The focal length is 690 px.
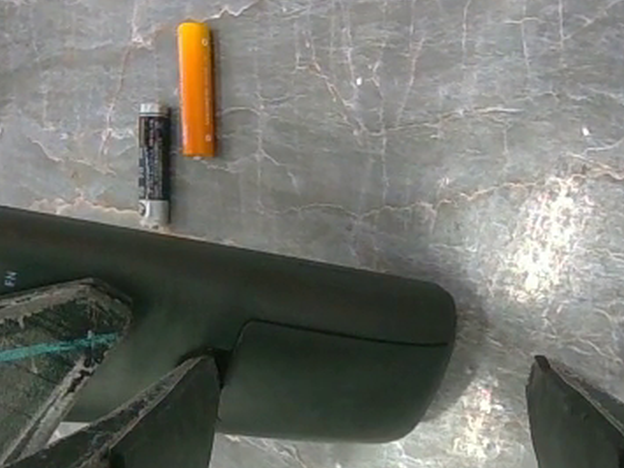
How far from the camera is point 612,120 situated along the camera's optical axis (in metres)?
0.165

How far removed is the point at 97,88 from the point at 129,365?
0.510ft

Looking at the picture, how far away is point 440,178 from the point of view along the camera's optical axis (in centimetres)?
19.2

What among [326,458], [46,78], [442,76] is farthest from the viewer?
[46,78]

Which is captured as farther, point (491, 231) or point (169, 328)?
point (491, 231)

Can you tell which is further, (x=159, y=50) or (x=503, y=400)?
(x=159, y=50)

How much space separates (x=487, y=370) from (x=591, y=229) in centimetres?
4.7

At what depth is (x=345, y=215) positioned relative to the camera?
0.689 ft

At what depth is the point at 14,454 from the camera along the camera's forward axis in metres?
0.141

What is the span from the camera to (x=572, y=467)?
0.111 m

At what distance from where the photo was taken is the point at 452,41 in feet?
0.623

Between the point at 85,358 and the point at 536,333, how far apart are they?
0.111 metres

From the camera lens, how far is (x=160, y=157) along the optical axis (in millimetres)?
246

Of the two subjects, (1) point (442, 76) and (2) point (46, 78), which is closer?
(1) point (442, 76)

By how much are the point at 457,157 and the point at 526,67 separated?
0.029 meters

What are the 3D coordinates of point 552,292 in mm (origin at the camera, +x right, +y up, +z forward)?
(63, -15, 174)

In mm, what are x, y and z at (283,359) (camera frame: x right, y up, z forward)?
(-6, -29, 156)

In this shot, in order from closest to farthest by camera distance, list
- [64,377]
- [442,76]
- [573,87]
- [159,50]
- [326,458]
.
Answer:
[64,377] → [573,87] → [442,76] → [326,458] → [159,50]

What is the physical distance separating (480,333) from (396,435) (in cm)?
3.6

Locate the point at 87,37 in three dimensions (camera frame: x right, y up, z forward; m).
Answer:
(-0.084, 0.073, 0.275)

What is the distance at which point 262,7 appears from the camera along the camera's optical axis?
22.7cm

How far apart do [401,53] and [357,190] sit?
4.1 centimetres

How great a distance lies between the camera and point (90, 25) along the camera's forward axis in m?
0.274
